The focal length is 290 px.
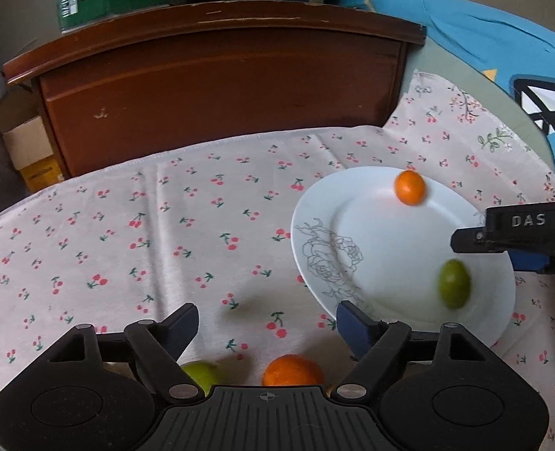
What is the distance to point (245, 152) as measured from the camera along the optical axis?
1.031ft

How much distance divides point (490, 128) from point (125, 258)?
1.257 ft

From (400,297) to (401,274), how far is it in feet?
0.07

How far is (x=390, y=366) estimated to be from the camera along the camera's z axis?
6.8 centimetres

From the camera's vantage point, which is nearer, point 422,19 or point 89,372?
point 89,372

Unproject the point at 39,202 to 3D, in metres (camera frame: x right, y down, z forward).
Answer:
(-0.272, -0.030, 0.244)

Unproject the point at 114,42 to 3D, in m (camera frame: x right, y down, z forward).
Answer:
(-0.147, -0.170, 0.192)

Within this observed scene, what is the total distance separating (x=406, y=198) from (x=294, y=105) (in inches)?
6.79

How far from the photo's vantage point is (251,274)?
7.96 inches

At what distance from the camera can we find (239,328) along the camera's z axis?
17.1 cm

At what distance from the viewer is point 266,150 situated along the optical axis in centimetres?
32.1

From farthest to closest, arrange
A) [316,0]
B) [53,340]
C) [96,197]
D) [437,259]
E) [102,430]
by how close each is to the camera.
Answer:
[316,0] → [96,197] → [437,259] → [53,340] → [102,430]

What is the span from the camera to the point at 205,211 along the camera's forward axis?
24.5cm

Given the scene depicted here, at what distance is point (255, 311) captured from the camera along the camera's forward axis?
18.1cm

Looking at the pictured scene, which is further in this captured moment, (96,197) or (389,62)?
(389,62)

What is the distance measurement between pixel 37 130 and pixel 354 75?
466 mm

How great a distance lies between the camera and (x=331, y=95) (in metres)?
0.33

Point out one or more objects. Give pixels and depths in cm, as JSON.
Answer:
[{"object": "small orange", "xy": [409, 187], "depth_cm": 25.3}, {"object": "green fruit", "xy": [454, 284], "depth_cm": 17.5}, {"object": "cherry-print cloth", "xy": [145, 242], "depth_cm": 21.8}]
